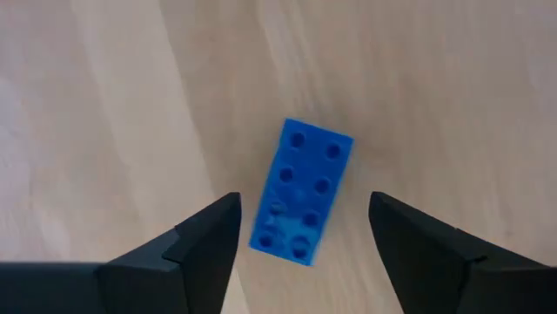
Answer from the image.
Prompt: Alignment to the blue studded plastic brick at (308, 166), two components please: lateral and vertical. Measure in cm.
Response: 0.3 cm to the right; 0.8 cm up

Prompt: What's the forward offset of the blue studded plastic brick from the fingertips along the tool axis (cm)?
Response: 2.6 cm

